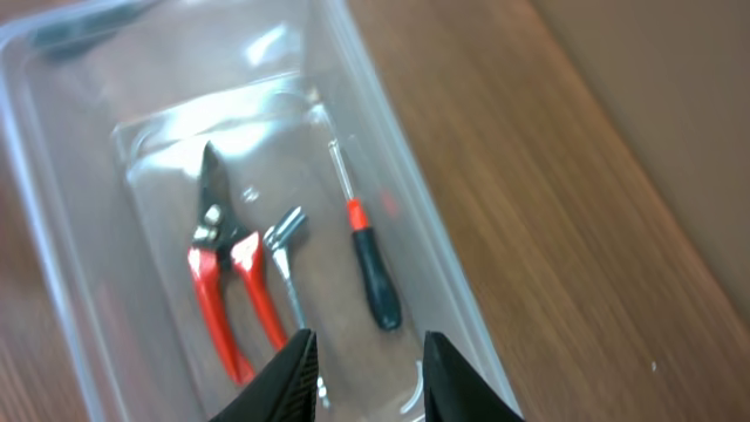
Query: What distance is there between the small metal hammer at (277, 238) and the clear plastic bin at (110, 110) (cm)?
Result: 15.9 cm
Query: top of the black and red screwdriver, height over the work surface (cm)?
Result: 2.1 cm
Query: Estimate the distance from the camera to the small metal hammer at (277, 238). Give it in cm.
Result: 28.6 cm
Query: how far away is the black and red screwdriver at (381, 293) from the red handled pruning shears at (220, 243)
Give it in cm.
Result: 12.0 cm
